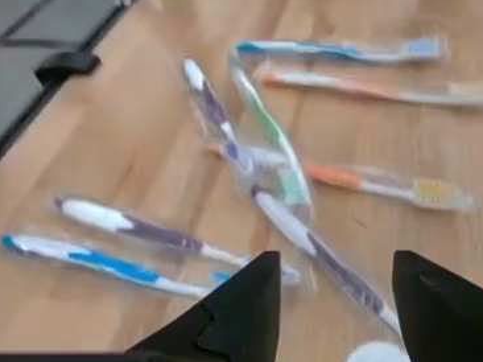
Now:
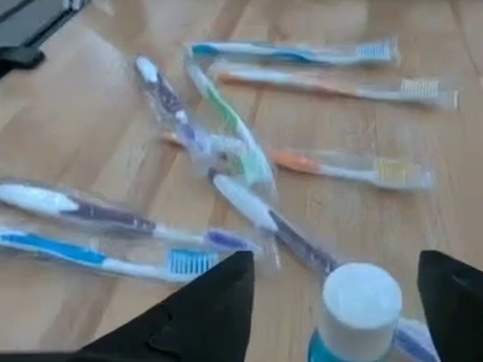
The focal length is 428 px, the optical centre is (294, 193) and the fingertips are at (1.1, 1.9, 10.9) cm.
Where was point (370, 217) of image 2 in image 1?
[408, 238]
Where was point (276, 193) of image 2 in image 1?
[315, 215]
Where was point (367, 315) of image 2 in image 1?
out of view
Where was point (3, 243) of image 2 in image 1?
[70, 261]
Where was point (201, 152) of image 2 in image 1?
[244, 170]
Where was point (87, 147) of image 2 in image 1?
[140, 159]
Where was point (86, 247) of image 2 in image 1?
[141, 266]
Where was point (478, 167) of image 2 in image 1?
out of view
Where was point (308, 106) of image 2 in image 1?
[351, 111]
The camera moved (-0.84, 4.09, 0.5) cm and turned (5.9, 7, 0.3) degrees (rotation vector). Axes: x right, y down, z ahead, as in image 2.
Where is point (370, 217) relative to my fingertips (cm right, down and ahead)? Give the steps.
Same point in image 1: (408, 238)
Lens distortion: small
With the camera's turn undone = (408, 238) rotated by (-5.9, -7, -0.3) degrees = (355, 281)
Parallax in y = 281 - 217 = 64 px
Pixels from centre = 281 - 193 = 88 px
Depth = (focal length × move down - pixels from centre × move ahead) / parallax = (428 × 4.09 - 88 × 0.5) / 64 = (1750.52 - 44) / 64 = 1706.52 / 64 = 26.7 cm
Right of the camera = (x - centre x) × depth / focal length = (370 - 294) × 26.7 / 428 = 4.7 cm
Down from the camera = (y - centre y) × depth / focal length = (217 - 193) × 26.7 / 428 = 1.5 cm
From the fingertips = (right, down, depth) - fingertips = (4.7, 1.5, 26.7) - (1.1, 1.9, 10.9) = (3.6, -0.4, 15.8) cm
Between the fingers? no
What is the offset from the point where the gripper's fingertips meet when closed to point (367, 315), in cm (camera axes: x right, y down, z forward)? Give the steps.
Same point in image 1: out of view, so can't triangulate
Depth by eye ≈ 11.5 cm
Right of the camera = (x - centre x) × depth / focal length = (367 - 294) × 11.5 / 428 = 2.0 cm
Down from the camera = (y - centre y) × depth / focal length = (315 - 193) × 11.5 / 428 = 3.3 cm
From the fingertips = (right, down, depth) - fingertips = (2.0, 3.3, 11.5) - (1.1, 1.9, 10.9) = (0.9, 1.4, 0.6) cm
Between the fingers? maybe
